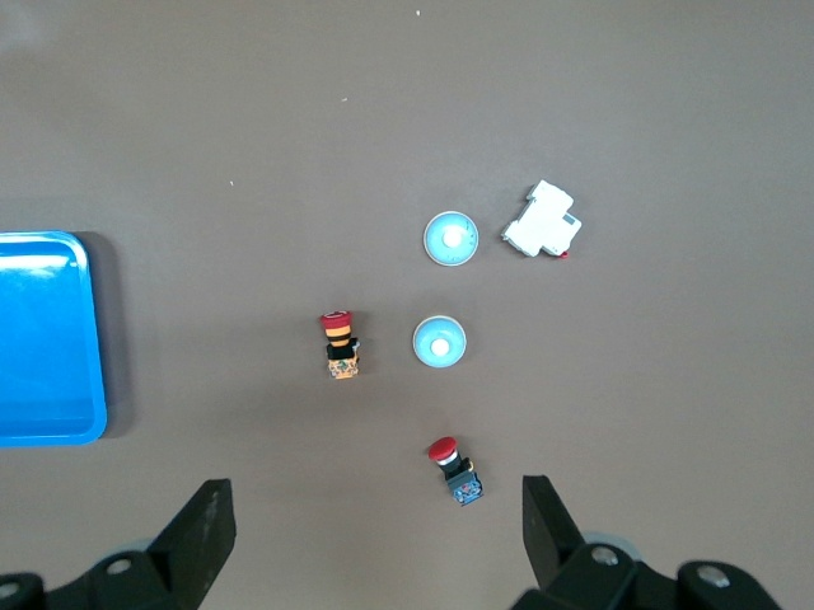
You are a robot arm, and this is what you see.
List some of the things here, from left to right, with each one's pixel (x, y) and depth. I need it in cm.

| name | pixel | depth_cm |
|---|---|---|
| blue plastic tray | [51, 383] | 62.5 |
| small toy figurine | [342, 347] | 58.4 |
| blue round cup | [439, 341] | 56.6 |
| blue round cup | [450, 238] | 56.0 |
| small toy figurine | [462, 481] | 59.5 |
| white toy car | [544, 224] | 55.1 |

